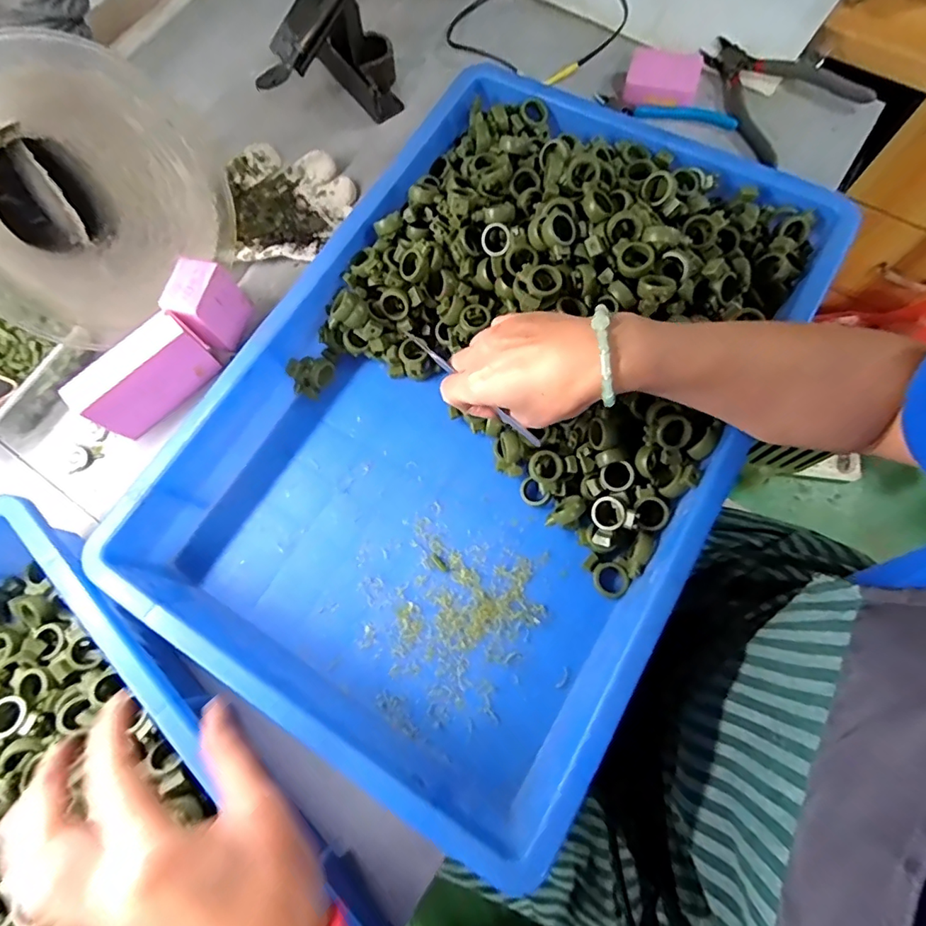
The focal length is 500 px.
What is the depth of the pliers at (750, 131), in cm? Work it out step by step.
Opposite edges: (705, 58), (776, 165)
Physical size across the line of sight: about 14.1 cm
Size in pixels = sqrt((776 - 705)^2 + (165 - 58)^2) = 128 px
Depth = focal length * physical size / size in pixels = 500 * 14.1 / 128 = 55.1 cm
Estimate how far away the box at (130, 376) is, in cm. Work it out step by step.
Opposite edges: (88, 420), (195, 336)
Physical size across the line of sight: about 12.2 cm
Size in pixels = sqrt((195 - 88)^2 + (420 - 336)^2) = 136 px
Depth = focal length * physical size / size in pixels = 500 * 12.2 / 136 = 44.9 cm
